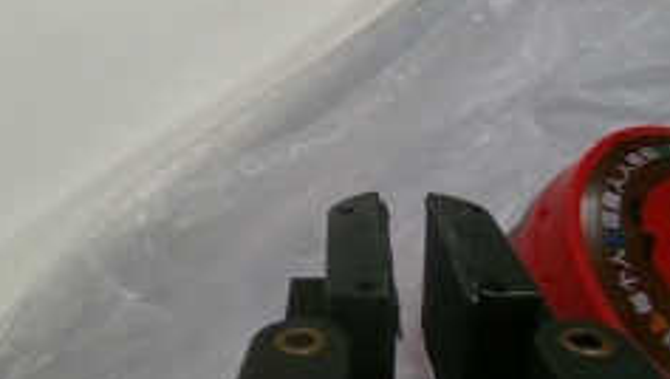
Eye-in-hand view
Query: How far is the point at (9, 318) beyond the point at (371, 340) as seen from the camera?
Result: Around 6.0 centimetres, I think.
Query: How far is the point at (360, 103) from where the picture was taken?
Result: Around 20.6 centimetres.
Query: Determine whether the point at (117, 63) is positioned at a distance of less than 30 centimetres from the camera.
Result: yep
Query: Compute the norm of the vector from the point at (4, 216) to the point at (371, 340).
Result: Around 12.2 centimetres, point to point.
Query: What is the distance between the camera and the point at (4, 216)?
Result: Approximately 15.9 centimetres.
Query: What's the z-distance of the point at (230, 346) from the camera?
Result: 15.6 centimetres from the camera.
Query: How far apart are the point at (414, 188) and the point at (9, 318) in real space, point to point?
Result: 11.9 centimetres
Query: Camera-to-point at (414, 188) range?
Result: I'd estimate 19.7 centimetres.
